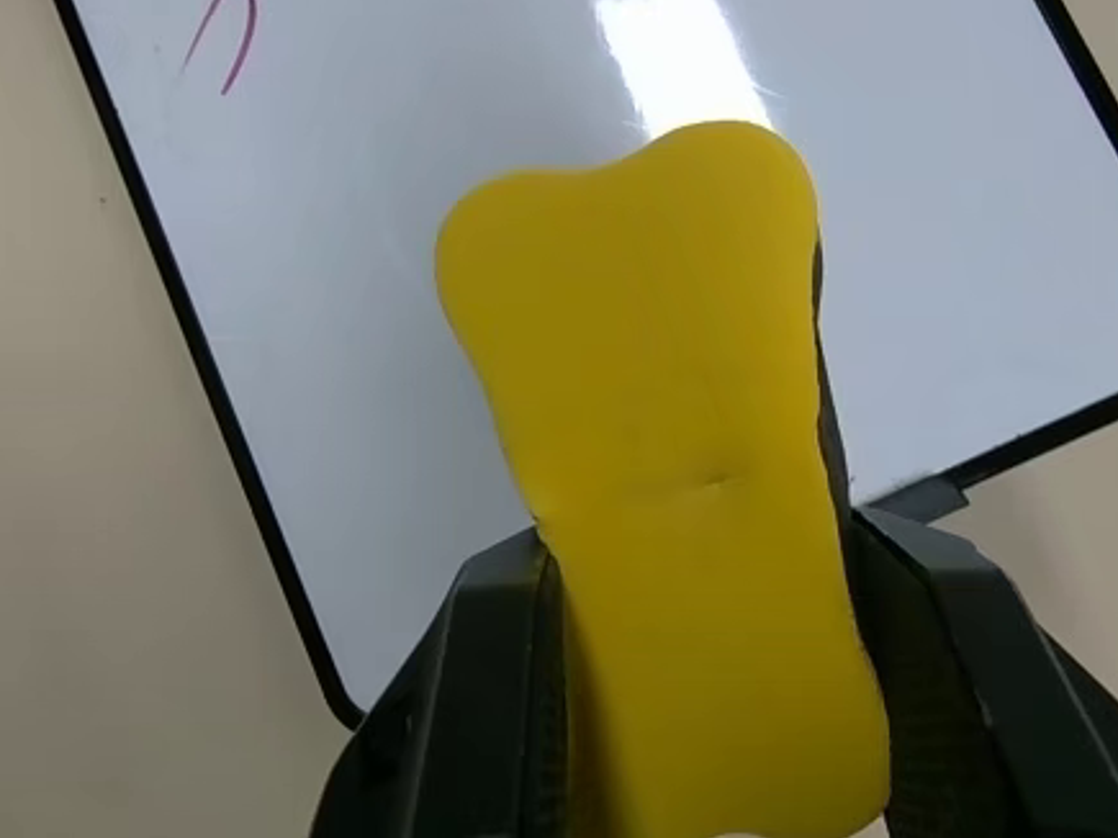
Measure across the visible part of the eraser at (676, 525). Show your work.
True size ≈ 5.8 cm
Edge pixels: (613, 166), (731, 832)
Size in pixels = sqrt((731 - 613)^2 + (832 - 166)^2) = 676 px
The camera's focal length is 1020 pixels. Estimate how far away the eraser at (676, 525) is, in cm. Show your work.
Depth = focal length * true size / size in pixels = 1020 * 5.8 / 676 = 8.8 cm
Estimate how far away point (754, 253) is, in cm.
8.8
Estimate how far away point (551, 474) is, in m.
0.088
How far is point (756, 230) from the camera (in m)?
0.088
